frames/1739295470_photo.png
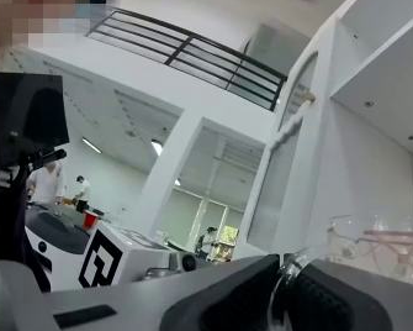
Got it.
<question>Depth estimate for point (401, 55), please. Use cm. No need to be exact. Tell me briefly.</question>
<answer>Its depth is about 12 cm.</answer>
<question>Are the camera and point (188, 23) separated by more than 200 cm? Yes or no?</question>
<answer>Yes</answer>
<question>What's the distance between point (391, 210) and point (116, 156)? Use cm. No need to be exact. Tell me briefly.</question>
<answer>732 cm or so.</answer>
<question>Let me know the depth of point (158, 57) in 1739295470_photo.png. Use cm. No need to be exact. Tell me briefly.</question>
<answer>Looks like 254 cm.</answer>
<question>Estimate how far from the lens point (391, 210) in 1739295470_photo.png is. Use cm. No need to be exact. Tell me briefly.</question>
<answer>Roughly 19 cm.</answer>
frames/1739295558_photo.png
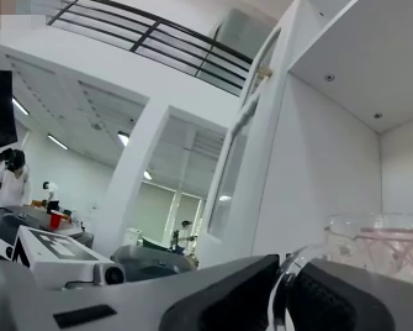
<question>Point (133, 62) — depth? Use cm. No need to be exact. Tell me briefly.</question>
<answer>207 cm or so.</answer>
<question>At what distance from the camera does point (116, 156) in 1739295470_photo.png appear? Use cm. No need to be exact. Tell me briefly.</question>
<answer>Roughly 667 cm from the viewpoint.</answer>
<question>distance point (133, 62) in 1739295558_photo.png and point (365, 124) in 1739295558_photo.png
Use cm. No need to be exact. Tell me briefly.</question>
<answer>That's roughly 240 cm.</answer>
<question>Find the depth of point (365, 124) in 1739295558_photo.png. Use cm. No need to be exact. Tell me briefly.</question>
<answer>About 26 cm.</answer>
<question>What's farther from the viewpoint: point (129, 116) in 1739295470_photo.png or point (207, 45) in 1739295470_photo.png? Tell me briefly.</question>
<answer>Point (129, 116) in 1739295470_photo.png sits farther back.</answer>
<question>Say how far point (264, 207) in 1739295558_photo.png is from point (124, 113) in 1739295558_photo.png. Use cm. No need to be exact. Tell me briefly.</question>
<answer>331 cm or so.</answer>
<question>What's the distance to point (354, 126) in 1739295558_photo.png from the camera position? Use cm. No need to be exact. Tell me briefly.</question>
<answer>The depth is 25 cm.</answer>
